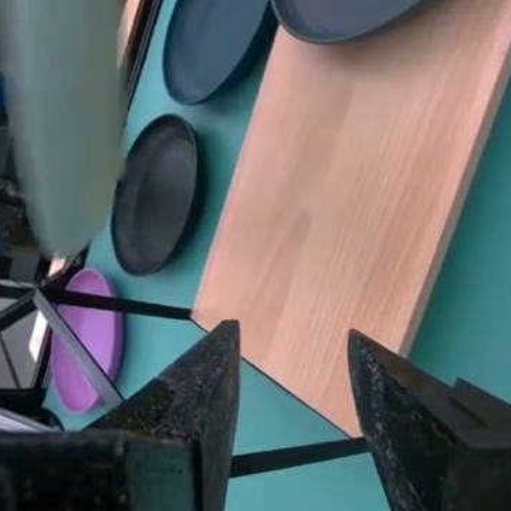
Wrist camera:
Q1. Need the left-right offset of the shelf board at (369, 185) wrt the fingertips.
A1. right: 0.070 m

